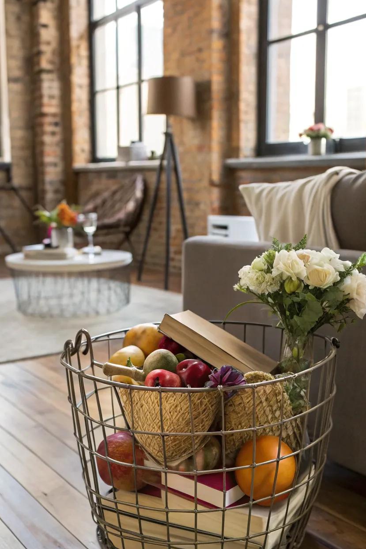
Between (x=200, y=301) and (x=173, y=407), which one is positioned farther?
(x=200, y=301)

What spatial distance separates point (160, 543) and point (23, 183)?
6.49 meters

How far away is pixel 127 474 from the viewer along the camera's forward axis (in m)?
1.22

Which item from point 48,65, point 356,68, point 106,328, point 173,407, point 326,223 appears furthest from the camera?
point 48,65

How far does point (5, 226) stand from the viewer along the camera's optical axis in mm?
7109

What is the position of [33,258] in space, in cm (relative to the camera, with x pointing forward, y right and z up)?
(370, -89, 10)

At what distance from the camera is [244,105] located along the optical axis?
4833 mm

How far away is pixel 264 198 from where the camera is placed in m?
1.87

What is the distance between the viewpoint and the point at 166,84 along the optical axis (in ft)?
15.2

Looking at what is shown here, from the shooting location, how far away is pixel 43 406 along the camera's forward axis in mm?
2184

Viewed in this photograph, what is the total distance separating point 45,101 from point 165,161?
2.14m

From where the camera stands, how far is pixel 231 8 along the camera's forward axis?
15.7 ft

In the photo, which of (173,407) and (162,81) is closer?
(173,407)

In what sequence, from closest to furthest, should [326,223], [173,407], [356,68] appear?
[173,407], [326,223], [356,68]

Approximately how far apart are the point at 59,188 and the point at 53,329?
159 inches

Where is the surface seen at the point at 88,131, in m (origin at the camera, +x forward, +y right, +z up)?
(6.99, -1.06, 1.60)

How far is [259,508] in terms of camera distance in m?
1.18

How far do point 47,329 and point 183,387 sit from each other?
89.7 inches

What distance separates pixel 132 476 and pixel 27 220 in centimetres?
637

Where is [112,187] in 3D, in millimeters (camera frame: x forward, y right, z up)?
(6079, -684, 843)

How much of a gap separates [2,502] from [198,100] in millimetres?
4013

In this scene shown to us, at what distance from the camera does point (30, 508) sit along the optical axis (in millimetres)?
1491

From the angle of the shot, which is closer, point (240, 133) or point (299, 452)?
point (299, 452)
